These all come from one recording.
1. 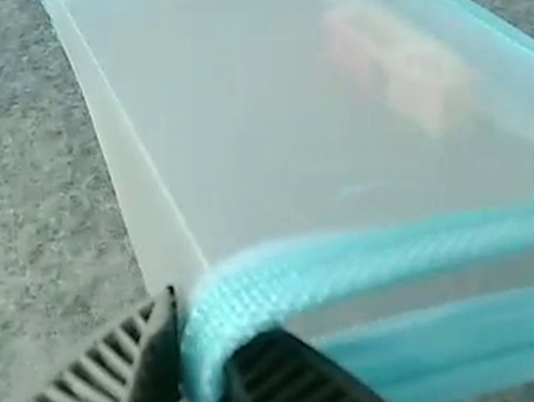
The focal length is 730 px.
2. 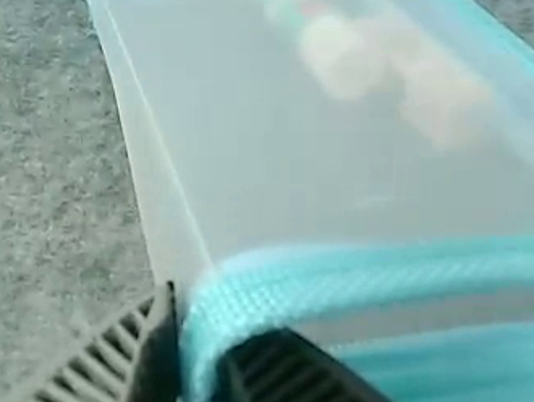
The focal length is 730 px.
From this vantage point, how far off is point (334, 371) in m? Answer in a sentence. The camera is separated from point (334, 371) by 0.103 meters.
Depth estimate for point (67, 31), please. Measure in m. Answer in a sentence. Point (67, 31) appears at a camera distance of 0.285 meters.
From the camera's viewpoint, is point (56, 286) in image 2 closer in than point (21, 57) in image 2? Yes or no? yes
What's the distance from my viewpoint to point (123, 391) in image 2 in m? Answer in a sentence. The photo places point (123, 391) in image 2 at a depth of 0.099 meters.
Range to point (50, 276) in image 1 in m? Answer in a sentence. In camera coordinates, point (50, 276) in image 1 has a depth of 0.229 meters.
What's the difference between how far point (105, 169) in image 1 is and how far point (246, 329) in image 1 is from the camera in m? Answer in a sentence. Measured from the camera, point (105, 169) in image 1 sits behind point (246, 329) in image 1 by 0.144 meters.
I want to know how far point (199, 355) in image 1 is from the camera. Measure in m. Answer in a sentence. Seen from the camera, point (199, 355) in image 1 lies at a depth of 0.112 meters.
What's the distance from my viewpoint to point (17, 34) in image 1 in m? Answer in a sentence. Point (17, 34) in image 1 is at a depth of 0.304 meters.
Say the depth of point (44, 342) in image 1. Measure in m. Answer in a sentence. Point (44, 342) in image 1 has a depth from the camera of 0.215 meters.
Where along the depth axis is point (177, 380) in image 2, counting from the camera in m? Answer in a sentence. The camera depth at point (177, 380) in image 2 is 0.119 meters.
